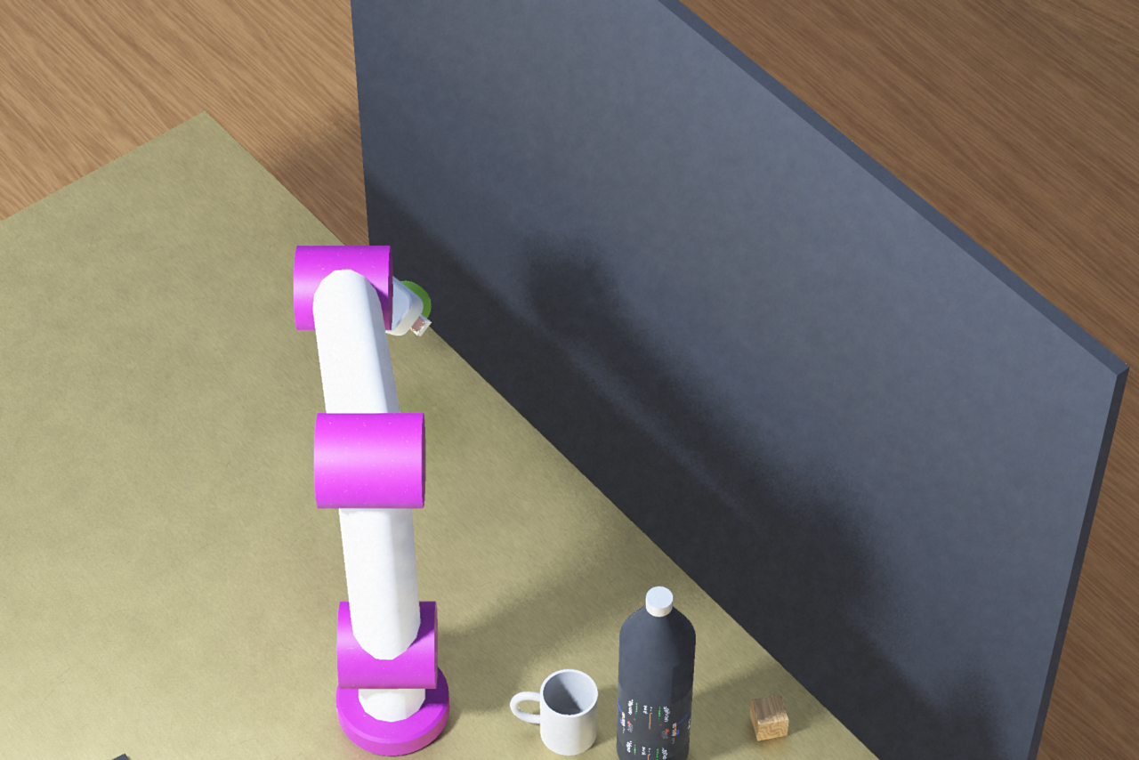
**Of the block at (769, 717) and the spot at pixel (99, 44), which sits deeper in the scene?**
The spot at pixel (99, 44)

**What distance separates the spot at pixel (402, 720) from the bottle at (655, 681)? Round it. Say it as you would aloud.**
One foot

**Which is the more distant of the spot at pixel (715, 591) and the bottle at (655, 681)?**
The spot at pixel (715, 591)

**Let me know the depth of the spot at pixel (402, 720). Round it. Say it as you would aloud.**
Eleven feet

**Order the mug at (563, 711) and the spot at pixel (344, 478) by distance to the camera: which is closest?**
The spot at pixel (344, 478)

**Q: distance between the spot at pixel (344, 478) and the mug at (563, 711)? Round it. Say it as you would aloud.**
Two feet

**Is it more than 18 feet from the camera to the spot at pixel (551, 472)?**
No

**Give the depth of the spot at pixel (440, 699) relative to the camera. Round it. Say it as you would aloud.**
Eleven feet

